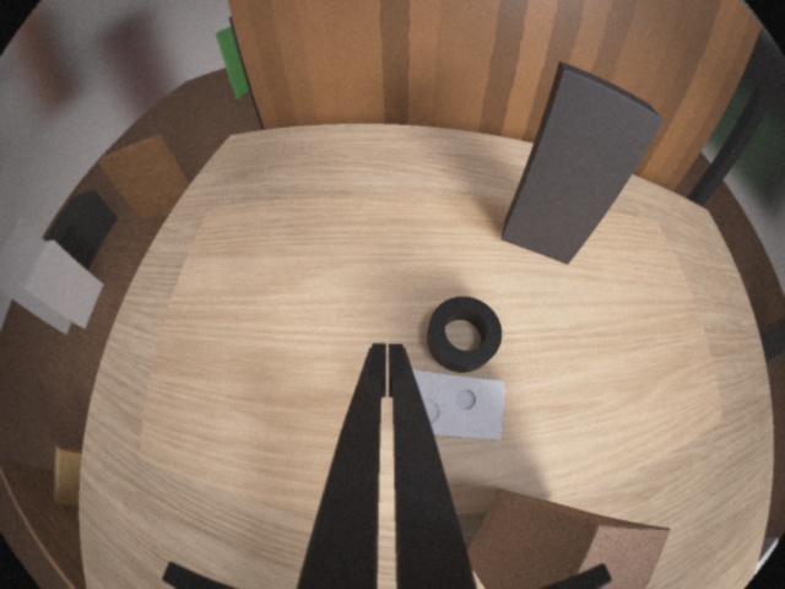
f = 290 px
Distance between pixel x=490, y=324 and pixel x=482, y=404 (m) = 0.059
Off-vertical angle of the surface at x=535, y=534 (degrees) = 0
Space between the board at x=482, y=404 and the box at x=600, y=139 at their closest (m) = 0.137
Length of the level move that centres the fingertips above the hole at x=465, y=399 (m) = 0.055
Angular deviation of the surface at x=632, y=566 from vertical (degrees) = 90
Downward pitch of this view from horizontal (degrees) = 61
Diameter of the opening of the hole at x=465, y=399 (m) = 0.015
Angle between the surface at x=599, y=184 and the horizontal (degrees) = 90
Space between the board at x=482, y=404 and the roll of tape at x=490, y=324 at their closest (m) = 0.004
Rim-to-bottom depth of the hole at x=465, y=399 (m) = 0.004
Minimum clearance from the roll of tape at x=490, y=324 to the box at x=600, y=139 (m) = 0.085
